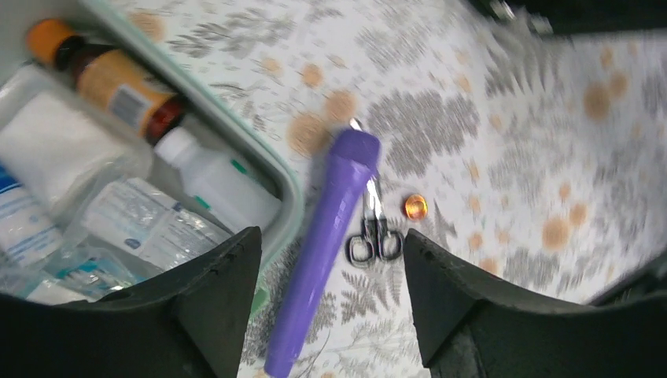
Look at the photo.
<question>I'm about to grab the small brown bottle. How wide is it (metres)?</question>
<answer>Approximately 0.041 m.</answer>
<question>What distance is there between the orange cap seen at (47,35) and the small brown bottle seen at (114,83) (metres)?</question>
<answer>Approximately 0.051 m.</answer>
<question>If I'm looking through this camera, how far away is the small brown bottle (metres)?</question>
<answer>Approximately 0.227 m.</answer>
